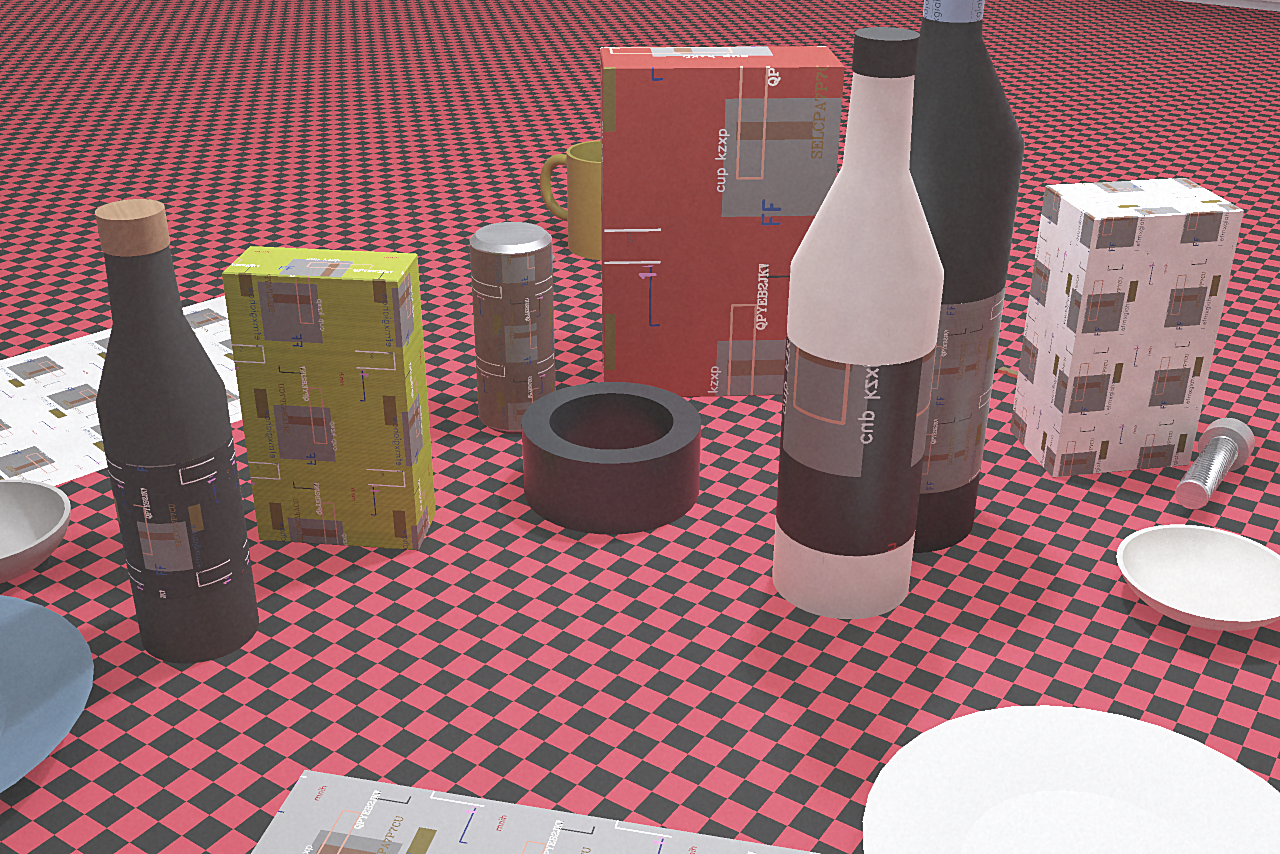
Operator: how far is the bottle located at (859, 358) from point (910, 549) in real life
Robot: 129 mm.
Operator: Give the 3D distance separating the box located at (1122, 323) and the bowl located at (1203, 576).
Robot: 161 mm.
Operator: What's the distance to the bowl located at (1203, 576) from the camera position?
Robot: 777 mm.
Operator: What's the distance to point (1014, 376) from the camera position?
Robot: 1016 mm.
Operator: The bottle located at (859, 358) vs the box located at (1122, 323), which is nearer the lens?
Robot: The bottle.
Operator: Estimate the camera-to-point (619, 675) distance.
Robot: 700 mm.
